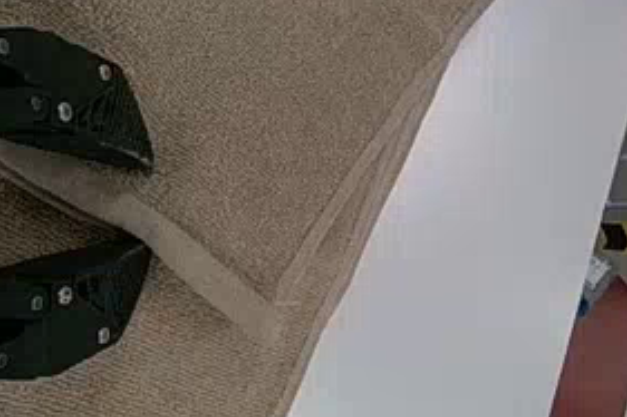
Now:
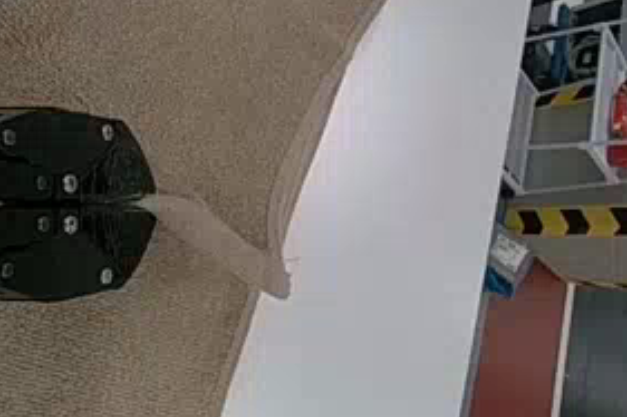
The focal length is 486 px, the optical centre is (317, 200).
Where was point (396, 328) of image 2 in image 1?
[473, 368]
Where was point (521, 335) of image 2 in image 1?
[591, 356]
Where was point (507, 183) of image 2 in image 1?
hidden
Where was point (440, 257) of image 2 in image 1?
[530, 290]
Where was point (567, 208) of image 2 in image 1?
out of view
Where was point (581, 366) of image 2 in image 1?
out of view
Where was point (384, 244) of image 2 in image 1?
[469, 273]
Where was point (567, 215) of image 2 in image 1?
out of view
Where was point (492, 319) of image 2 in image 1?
hidden
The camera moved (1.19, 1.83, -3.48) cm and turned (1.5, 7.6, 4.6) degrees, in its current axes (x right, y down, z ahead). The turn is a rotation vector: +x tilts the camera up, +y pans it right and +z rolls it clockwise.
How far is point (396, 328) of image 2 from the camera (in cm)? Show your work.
Same point in image 1: (473, 368)
Lens distortion: small
Without the rotation = (473, 368) rotated by (-1.5, -7.6, -4.6) degrees = (418, 366)
Shift in y = 366 - 328 = 38 px
Pixels from centre = 366 - 200 = 166 px
Depth = (focal length × move down - pixels from centre × move ahead) / shift = (486 × 1.83 - 166 × (-3.48)) / 38 = (889.38 - (-577.68)) / 38 = 1467.06 / 38 = 38.6 cm
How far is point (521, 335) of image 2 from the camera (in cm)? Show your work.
Same point in image 1: (591, 356)
Lens distortion: small
Without the rotation = (591, 356) rotated by (-1.5, -7.6, -4.6) degrees = (524, 341)
Shift in y = 341 - 335 = 6 px, too small to triangulate
Estimated depth ≈ 233.0 cm
